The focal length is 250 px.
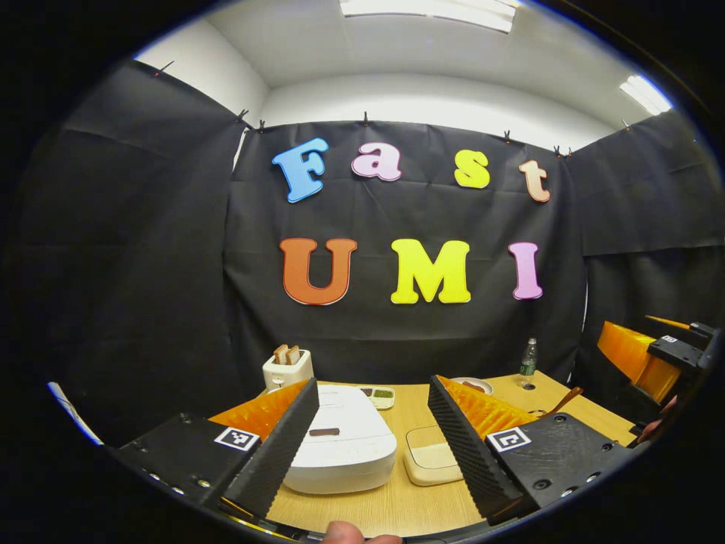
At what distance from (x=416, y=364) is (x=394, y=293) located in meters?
0.34

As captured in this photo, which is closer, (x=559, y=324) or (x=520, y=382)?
(x=520, y=382)

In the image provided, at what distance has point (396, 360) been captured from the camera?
88.6cm

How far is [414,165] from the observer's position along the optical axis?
947 millimetres

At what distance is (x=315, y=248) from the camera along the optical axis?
0.95 m

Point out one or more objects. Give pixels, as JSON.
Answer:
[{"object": "wooden table", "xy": [384, 514]}, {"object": "wooden spoon", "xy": [565, 400]}, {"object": "closed white rice cooker", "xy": [347, 446]}]

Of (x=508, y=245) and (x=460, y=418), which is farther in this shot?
(x=508, y=245)

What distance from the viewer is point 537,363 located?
77.0 cm

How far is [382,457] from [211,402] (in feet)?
2.66

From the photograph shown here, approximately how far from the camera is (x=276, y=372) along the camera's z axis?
1.902 ft

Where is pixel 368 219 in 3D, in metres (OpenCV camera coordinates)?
(0.021, -0.241, 0.954)

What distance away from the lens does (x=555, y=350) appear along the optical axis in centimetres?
74.6

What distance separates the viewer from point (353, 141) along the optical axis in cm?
96.1

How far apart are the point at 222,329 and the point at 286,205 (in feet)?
2.08

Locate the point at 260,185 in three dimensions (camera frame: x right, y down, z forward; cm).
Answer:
(-45.7, -43.3, 93.9)

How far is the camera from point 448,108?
38.25 inches

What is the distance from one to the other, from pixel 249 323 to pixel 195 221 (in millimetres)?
509

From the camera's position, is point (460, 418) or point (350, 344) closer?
point (460, 418)
